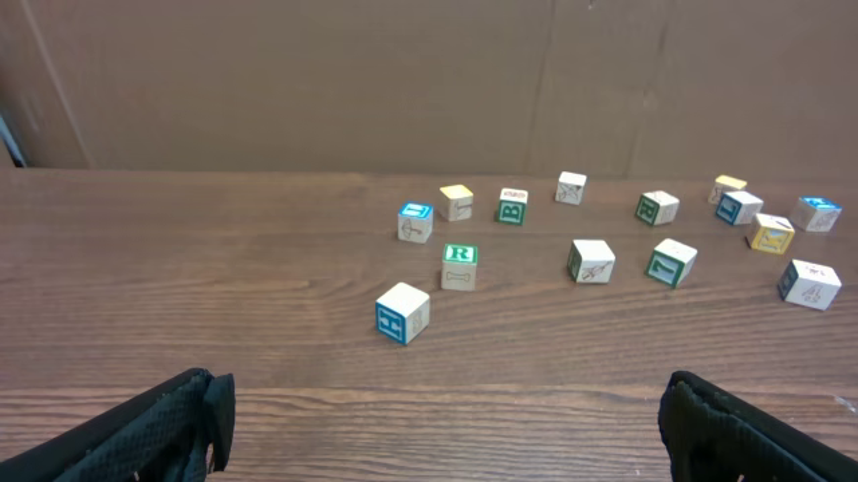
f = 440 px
Excluding the object nearer the right edge of the view, which one remains, the pale wooden cube at (x=404, y=303) or the half-hidden cube at (x=672, y=261)?
1: the pale wooden cube
2: the half-hidden cube
1: the pale wooden cube
Scanning this image right to left, as in Arabic, would you reach the half-hidden cube at (x=672, y=261) before or after the centre?
1: before
2: after
1: before
